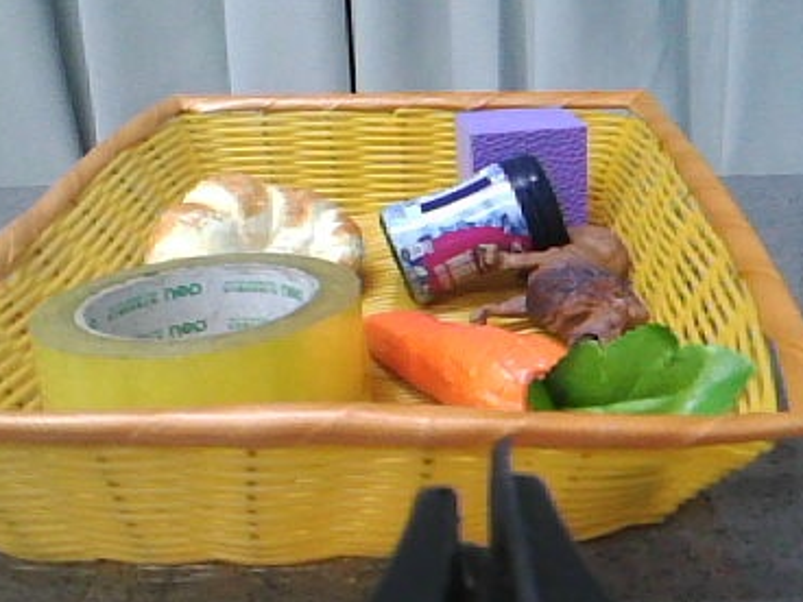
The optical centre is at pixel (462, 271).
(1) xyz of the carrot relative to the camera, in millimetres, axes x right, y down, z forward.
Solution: 0, 31, 363
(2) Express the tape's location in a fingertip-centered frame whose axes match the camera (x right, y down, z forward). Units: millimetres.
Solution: -69, -10, 214
